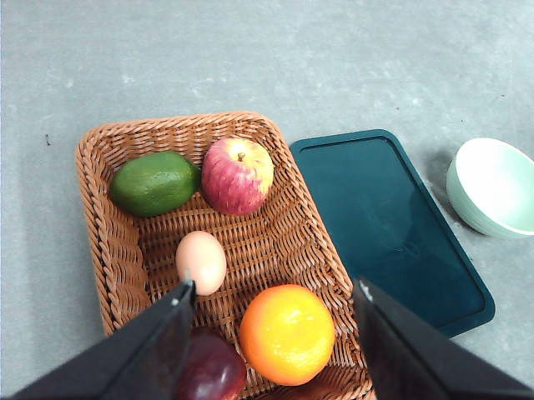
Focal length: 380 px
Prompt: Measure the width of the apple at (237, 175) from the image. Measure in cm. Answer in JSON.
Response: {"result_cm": 6.9}

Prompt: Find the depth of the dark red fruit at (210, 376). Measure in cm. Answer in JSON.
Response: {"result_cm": 26.6}

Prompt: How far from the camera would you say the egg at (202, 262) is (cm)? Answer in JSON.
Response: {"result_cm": 32.7}

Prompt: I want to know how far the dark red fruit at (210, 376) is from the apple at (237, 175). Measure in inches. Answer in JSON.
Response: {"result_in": 6.6}

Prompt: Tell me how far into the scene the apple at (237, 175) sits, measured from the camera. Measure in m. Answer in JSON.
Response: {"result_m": 0.346}

